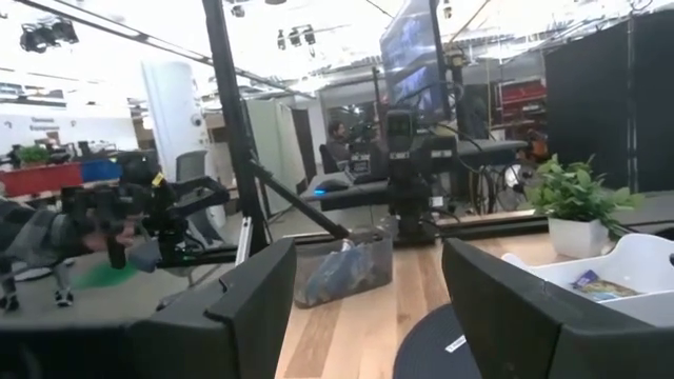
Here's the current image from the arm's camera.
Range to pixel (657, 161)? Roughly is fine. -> 3.4m
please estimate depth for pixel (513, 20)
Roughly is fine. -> 4.5m
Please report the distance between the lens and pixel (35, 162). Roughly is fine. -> 3.1m
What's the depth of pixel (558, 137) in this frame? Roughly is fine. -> 4.0m
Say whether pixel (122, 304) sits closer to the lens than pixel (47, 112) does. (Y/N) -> Y
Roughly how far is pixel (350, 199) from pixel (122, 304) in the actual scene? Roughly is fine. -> 2.3m
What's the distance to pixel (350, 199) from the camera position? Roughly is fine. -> 1.2m
